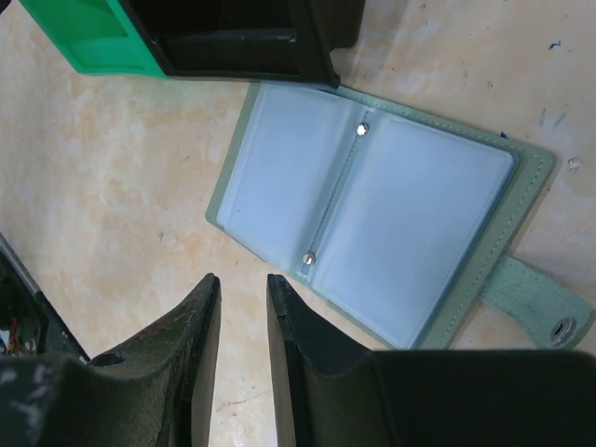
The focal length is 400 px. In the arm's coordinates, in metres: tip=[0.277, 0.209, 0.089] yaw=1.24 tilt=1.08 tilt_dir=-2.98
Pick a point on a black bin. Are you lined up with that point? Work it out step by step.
Black bin: at (248, 39)
Going straight down, the gripper lands at: (346, 269)
Error right in the picture ≈ -0.025 m
Error up in the picture ≈ 0.109 m
Picture right, in the arm's axes = (cos(yaw), sin(yaw)) = (cos(1.24), sin(1.24)) = (0.325, 0.946)
Picture up, in the arm's axes = (-sin(yaw), cos(yaw)) = (-0.946, 0.325)
Move = error right * picture right + error up * picture up = -0.025 * (0.325, 0.946) + 0.109 * (-0.946, 0.325) = (-0.111, 0.012) m
Goal = tip + move = (0.277, 0.209) + (-0.111, 0.012) = (0.166, 0.221) m
Length of the move = sqrt((-0.111)^2 + 0.012^2) = 0.112 m
Lined up (within 0.02 m)? 0.112 >= 0.02, so no
